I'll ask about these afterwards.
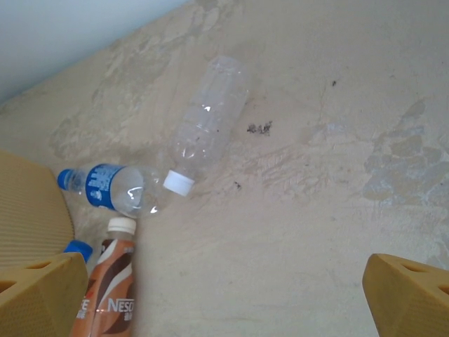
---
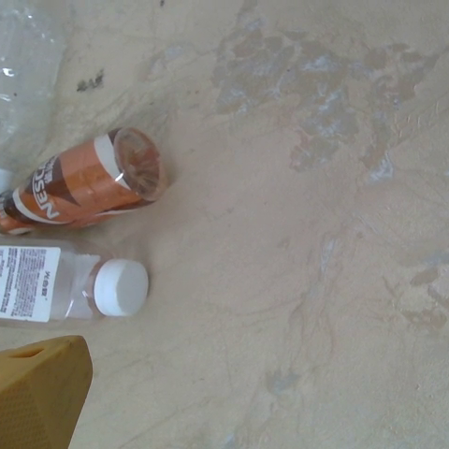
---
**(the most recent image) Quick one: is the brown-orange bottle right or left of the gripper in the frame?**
left

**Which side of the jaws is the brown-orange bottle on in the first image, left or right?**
left

